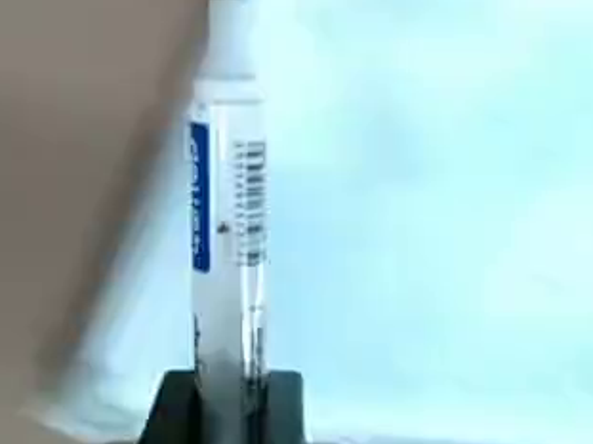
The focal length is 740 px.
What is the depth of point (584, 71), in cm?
33.4
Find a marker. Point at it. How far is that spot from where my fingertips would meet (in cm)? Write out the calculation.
Where the fingertips would meet: at (234, 410), depth ≈ 15.6 cm
Marker: at (225, 126), depth ≈ 13.4 cm
Ahead = object depth - fingertip depth = 13.4 - 15.6 = -2.2 cm
Right of the fingertips ≈ 0.0 cm
Down from the fingertips ≈ -5.9 cm
Distance = √(ahead² + right² + down²) = √((-2.2)² + 0.0² + (-5.9)²) = 6.3 cm
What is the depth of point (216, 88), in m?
0.136
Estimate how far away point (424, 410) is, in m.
0.421
